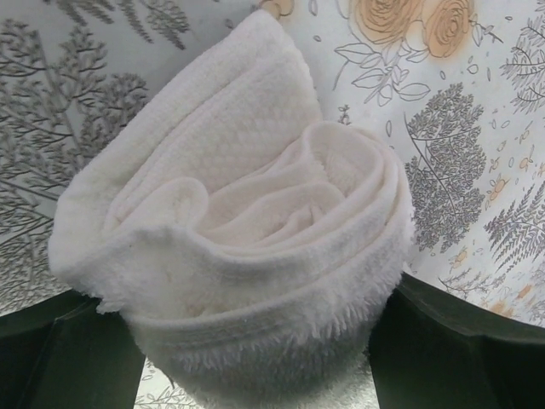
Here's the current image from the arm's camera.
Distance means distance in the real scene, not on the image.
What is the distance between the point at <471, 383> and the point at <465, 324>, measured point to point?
Approx. 1.3 cm

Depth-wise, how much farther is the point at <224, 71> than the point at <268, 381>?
Approx. 2.7 cm

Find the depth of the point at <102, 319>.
Approx. 9.1 cm

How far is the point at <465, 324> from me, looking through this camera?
Approx. 7.6 cm

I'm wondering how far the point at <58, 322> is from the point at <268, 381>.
Approx. 5.2 cm

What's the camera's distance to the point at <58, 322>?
Approx. 7.4 cm

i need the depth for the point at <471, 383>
Approx. 6.5 cm

